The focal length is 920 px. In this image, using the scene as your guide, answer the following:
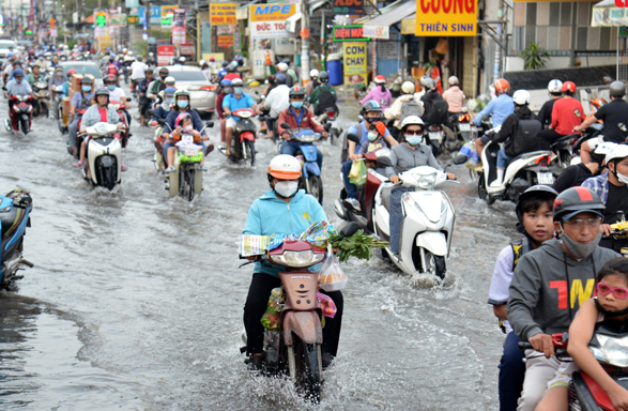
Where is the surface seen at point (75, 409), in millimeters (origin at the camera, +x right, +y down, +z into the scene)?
(-1537, 1313, 5878)

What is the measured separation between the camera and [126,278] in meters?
9.51

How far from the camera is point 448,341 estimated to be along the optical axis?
7.27 metres

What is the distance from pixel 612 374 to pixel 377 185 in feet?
22.0

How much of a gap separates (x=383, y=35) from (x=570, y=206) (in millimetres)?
25689

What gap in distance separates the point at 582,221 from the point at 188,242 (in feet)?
25.7

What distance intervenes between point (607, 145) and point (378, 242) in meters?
1.90

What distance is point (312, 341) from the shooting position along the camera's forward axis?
537 cm

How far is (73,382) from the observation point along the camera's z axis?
639 centimetres

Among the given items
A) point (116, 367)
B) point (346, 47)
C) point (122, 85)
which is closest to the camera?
point (116, 367)

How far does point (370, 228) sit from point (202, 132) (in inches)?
230

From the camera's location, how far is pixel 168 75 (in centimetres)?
2778

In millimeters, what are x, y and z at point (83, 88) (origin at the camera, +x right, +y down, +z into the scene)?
(-4453, -2267, 17804)

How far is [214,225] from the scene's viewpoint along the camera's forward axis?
12.4 m

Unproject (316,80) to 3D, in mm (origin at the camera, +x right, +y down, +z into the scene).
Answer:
(53, -3052, 22513)

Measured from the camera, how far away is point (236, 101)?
18.1 m

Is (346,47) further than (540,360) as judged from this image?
Yes

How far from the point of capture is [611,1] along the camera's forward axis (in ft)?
50.4

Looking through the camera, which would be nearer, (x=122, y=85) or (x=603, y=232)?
(x=603, y=232)

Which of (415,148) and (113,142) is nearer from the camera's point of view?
(415,148)

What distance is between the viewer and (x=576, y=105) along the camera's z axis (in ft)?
42.6

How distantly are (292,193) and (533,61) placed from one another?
701 inches

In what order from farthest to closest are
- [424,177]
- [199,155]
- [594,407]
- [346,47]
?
[346,47]
[199,155]
[424,177]
[594,407]
